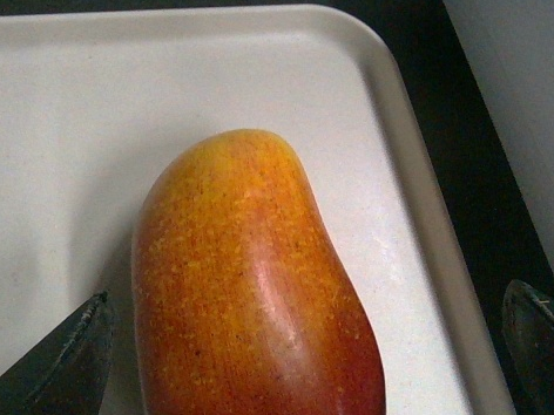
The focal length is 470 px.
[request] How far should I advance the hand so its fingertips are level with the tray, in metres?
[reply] approx. 0.084 m
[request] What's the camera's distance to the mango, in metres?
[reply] approx. 0.096 m
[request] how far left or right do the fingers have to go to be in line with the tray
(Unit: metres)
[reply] left 0.092 m
